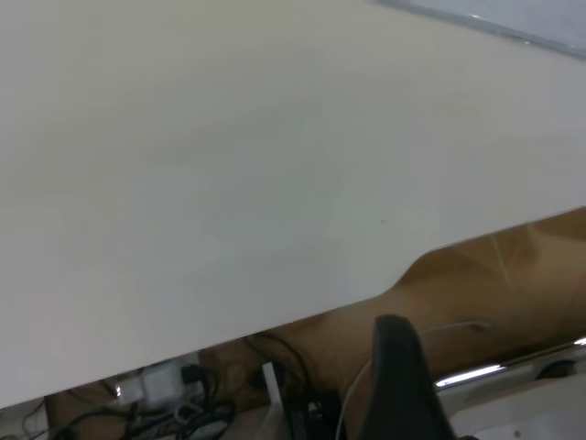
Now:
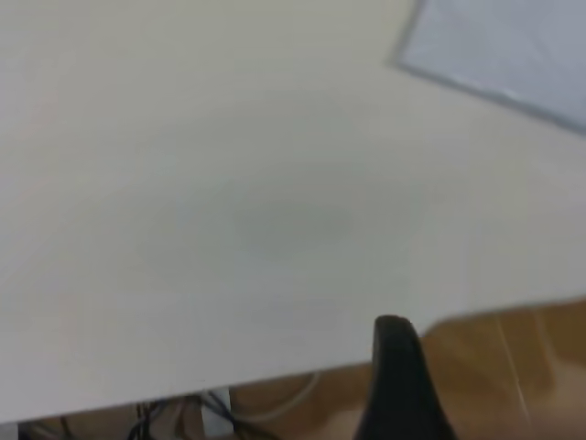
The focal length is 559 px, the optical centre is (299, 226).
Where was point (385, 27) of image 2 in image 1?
out of view
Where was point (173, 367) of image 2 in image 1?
[178, 330]
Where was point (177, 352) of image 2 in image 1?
[179, 317]
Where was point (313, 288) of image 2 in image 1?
[301, 241]
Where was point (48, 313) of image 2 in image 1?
[49, 293]
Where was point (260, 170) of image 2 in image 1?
[234, 126]
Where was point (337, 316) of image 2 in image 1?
[326, 266]
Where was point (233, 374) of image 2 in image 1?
[235, 331]
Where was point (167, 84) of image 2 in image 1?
[123, 41]
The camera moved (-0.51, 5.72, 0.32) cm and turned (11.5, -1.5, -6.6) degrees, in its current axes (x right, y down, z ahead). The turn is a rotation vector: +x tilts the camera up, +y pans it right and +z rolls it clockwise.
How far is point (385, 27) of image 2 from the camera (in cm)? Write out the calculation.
Same point in image 1: out of view, so can't triangulate
Depth by eye ≈ 54.7 cm
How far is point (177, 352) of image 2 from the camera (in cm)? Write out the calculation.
Same point in image 1: (179, 317)
Lens distortion: small
Corrected for the turn = (179, 317) rotated by (-11.5, 1.5, 6.6) degrees = (172, 422)
Shift in y = 422 − 352 = 70 px
Pixels from centre = 422 − 226 = 196 px
Depth = (focal length × move down − pixels from centre × move ahead) / shift = (559 × 5.72 − 196 × 0.32) / 70 = (3197.48 − 62.72) / 70 = 3134.76 / 70 = 44.8 cm
